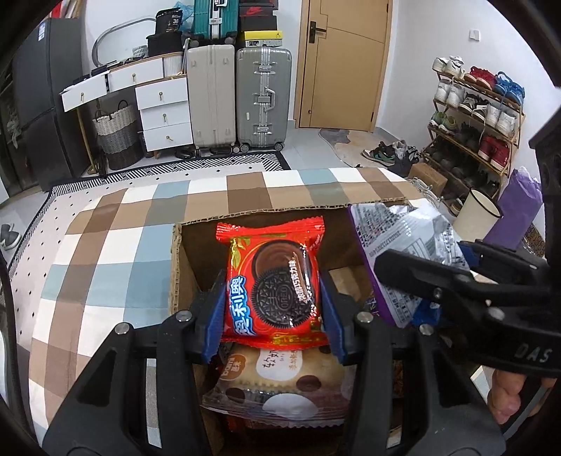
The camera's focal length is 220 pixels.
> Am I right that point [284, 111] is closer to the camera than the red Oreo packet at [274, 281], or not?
no
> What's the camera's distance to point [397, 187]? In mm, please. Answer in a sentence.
Point [397, 187] sits about 479 mm away.
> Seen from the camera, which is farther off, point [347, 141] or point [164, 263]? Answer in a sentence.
It would be point [347, 141].
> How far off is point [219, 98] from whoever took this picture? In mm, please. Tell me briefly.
1321 mm from the camera.
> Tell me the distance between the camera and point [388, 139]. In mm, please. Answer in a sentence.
That's 2513 mm.
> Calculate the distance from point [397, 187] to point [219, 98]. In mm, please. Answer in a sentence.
I'd say 1348 mm.
